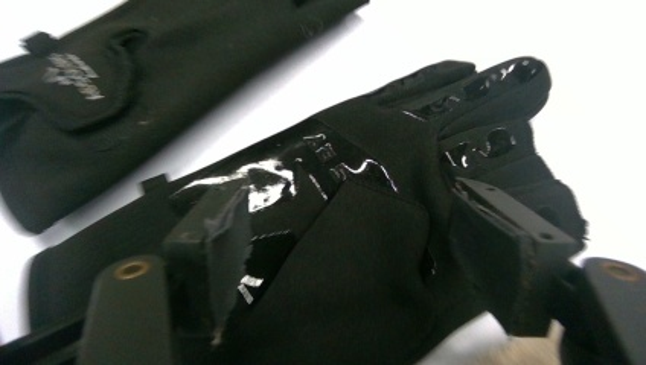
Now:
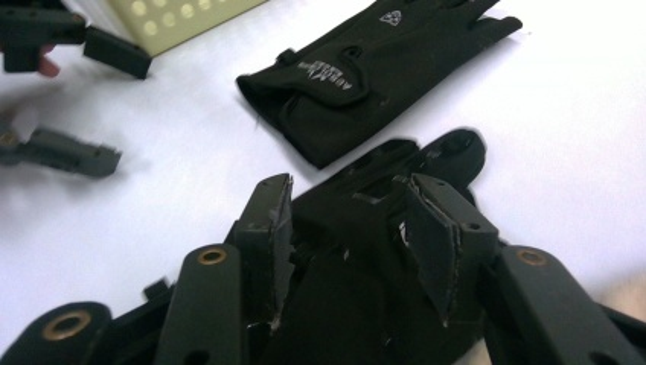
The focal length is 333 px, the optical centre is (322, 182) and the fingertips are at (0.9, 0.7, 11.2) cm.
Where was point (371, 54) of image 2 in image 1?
[158, 40]
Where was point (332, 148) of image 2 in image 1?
[56, 200]
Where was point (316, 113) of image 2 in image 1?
[48, 139]
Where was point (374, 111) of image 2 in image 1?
[129, 135]
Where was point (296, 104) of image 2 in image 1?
[22, 126]
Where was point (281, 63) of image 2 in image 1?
[30, 52]
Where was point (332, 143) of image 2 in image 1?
[57, 193]
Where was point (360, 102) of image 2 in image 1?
[109, 122]
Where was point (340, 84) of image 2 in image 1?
[88, 93]
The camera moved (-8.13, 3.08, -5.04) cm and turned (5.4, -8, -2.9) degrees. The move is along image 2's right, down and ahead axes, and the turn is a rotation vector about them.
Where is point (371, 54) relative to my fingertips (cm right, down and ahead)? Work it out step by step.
Match in image 1: (158, 40)
Lens distortion: small
Without the rotation = (158, 40) rotated by (-5.4, 8, 2.9) degrees = (223, 76)
Shift in x = 223 - 371 = -148 px
Pixels from centre = 223 - 322 = -99 px
Depth = (focal length * move right - pixels from centre * move ahead) / shift = (333 * (-8.13) - (-99) * (-5.04)) / (-148) = (-2707.29 - 498.96) / (-148) = -3206.25 / (-148) = 21.7 cm
Right of the camera = (x - centre x) * depth / focal length = (371 - 322) * 21.7 / 333 = 3.2 cm
Down from the camera = (y - centre y) * depth / focal length = (54 - 182) * 21.7 / 333 = -8.3 cm
Offset = (right, down, depth) - fingertips = (3.2, -8.3, 21.7) - (0.9, 0.7, 11.2) = (2.3, -9.0, 10.5) cm
Between the fingers? no
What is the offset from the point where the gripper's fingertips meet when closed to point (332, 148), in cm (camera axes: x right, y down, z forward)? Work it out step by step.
Match in image 1: (56, 200)
Lens distortion: small
Without the rotation = (56, 200) rotated by (-5.4, 8, 2.9) degrees = (122, 217)
Shift in x = 122 - 332 = -210 px
Pixels from centre = 122 - 322 = -200 px
Depth = (focal length * move right - pixels from centre * move ahead) / shift = (333 * (-8.13) - (-200) * (-5.04)) / (-210) = (-2707.29 - 1008) / (-210) = -3715.29 / (-210) = 17.7 cm
Right of the camera = (x - centre x) * depth / focal length = (332 - 322) * 17.7 / 333 = 0.5 cm
Down from the camera = (y - centre y) * depth / focal length = (148 - 182) * 17.7 / 333 = -1.8 cm
Offset = (right, down, depth) - fingertips = (0.5, -1.8, 17.7) - (0.9, 0.7, 11.2) = (-0.4, -2.5, 6.5) cm
Between the fingers? no
